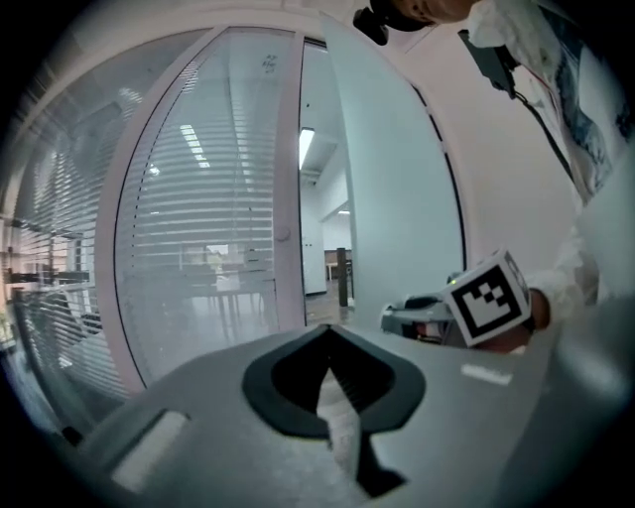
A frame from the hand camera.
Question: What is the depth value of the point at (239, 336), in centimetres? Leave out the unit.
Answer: 25.2

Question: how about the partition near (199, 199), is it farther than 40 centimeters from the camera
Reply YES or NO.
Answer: NO

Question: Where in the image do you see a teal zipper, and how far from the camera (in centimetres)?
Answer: Not found

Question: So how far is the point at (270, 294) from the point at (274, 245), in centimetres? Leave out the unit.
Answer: 9.7

